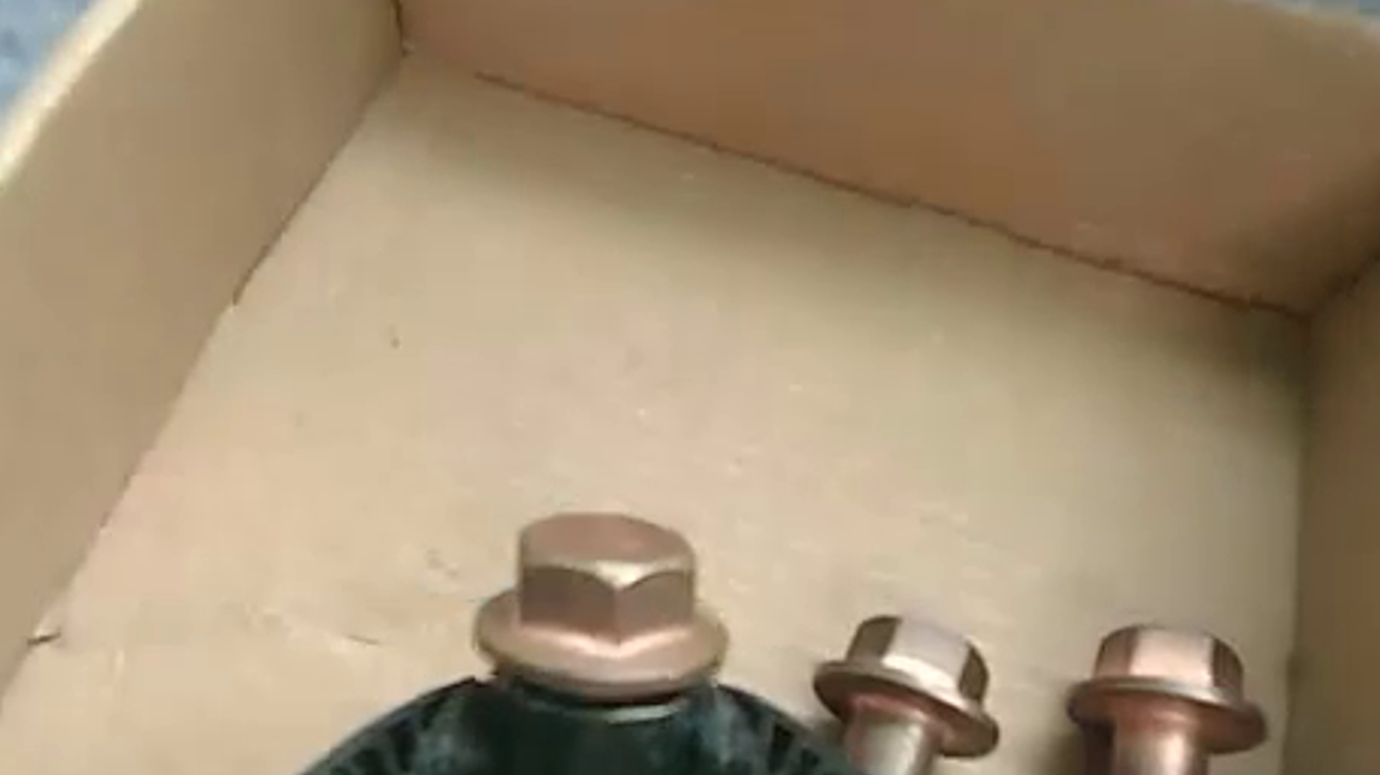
<question>the copper bolt near [606, 603] how wide</question>
<answer>Around 18 millimetres, I'd say.</answer>
<question>Is the cardboard box near [19, 491] nearer to the camera than the copper bolt near [606, 603], or the other way round?</question>
<answer>The copper bolt is nearer the lens.</answer>
